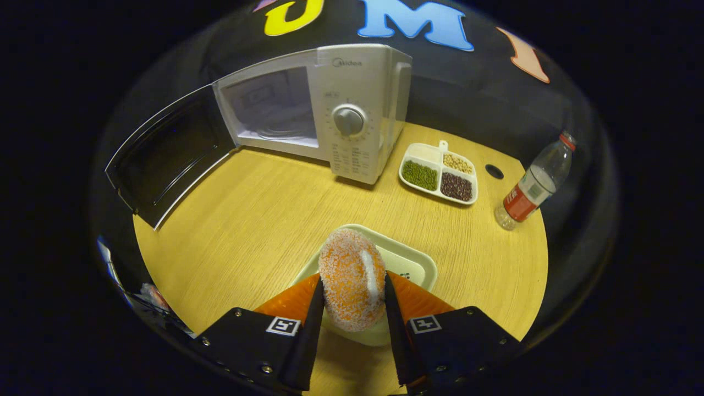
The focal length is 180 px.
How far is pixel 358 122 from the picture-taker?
189 mm

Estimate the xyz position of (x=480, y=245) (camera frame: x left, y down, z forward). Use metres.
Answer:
(-0.199, 0.078, 0.213)

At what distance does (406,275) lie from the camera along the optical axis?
0.201 meters

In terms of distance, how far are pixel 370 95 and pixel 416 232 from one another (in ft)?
0.689

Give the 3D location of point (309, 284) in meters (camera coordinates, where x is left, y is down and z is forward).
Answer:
(0.033, 0.072, 0.119)

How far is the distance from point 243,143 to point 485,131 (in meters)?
0.664

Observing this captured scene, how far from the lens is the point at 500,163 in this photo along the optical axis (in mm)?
334

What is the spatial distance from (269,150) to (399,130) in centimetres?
31.3

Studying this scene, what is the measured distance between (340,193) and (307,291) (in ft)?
0.670

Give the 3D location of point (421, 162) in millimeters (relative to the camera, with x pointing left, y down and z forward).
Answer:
(-132, -85, 314)

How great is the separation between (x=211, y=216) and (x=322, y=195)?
23.1 cm

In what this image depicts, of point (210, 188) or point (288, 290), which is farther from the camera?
point (210, 188)

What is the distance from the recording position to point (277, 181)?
12.39 inches

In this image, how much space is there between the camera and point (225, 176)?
1.088ft

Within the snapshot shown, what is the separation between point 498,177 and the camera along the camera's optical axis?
299 millimetres

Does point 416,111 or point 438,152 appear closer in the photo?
point 438,152

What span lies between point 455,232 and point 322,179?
24.7cm

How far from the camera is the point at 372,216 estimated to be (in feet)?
0.852

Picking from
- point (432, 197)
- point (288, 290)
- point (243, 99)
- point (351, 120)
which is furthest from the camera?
point (243, 99)

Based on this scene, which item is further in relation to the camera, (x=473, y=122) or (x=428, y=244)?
(x=473, y=122)

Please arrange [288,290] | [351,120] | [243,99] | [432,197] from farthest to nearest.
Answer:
[243,99]
[432,197]
[351,120]
[288,290]

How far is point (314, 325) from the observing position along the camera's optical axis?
7.2cm

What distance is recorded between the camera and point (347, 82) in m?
0.147
